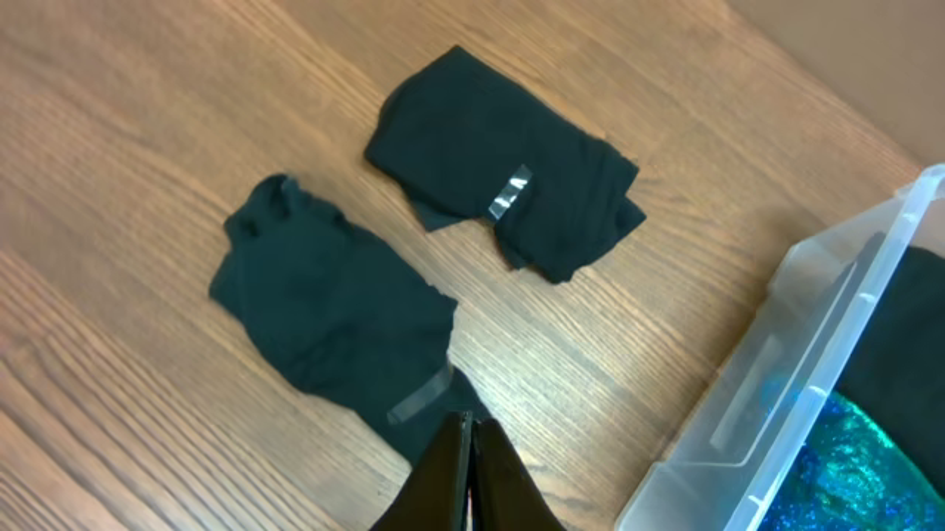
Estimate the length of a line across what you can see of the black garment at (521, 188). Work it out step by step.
Real size ≈ 23.0 cm
Edges: (386, 100), (611, 247)
Apparent size = √((611 − 386)² + (247 − 100)²) = 269 px
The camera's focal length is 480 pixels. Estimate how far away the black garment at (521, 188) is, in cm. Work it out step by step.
Depth = focal length × real size ÷ apparent size = 480 × 23.0 ÷ 269 = 41.0 cm
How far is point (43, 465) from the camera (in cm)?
31.0
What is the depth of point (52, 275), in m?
0.338
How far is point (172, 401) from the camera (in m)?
0.334
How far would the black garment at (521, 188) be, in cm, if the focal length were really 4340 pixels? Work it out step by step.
Depth = focal length × real size ÷ apparent size = 4340 × 23.0 ÷ 269 = 371.1 cm
